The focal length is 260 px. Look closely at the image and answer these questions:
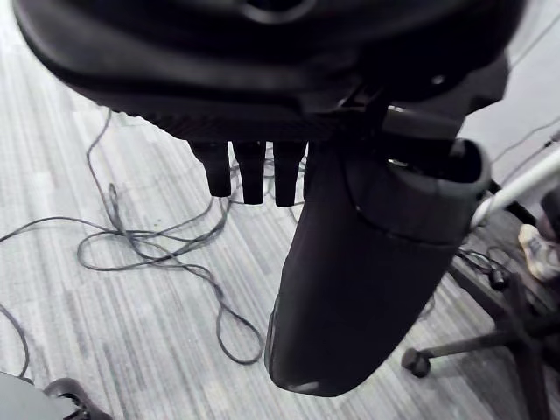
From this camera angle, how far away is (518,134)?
118.4cm

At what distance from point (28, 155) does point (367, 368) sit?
3.186 feet

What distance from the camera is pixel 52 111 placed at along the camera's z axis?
31.43 inches

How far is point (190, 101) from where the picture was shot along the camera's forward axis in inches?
2.17

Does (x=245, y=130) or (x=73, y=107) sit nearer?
(x=245, y=130)

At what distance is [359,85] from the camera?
0.052 meters

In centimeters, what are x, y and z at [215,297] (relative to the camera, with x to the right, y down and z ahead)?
(-18.2, 18.7, 63.4)

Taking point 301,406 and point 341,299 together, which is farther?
point 301,406

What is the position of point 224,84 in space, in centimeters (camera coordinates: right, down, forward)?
(-1.3, -2.6, 5.1)

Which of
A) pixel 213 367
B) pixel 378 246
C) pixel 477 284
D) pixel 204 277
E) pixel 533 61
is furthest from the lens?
pixel 533 61

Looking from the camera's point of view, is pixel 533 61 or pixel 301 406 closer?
pixel 301 406

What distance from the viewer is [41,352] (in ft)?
1.579

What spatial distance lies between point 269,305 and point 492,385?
663 millimetres

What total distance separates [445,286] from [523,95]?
933mm

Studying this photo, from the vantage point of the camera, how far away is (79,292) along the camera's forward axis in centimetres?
55.5

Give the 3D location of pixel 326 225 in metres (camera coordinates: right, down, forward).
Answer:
(0.009, 0.002, 0.069)

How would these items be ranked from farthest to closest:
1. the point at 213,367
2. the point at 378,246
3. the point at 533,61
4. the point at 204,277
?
the point at 533,61 > the point at 204,277 > the point at 213,367 > the point at 378,246

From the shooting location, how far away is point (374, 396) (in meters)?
0.617

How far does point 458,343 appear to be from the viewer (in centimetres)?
67.7

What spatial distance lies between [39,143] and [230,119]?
0.969 metres

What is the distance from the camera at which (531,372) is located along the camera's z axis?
2.300ft

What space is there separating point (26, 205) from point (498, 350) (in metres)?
1.348
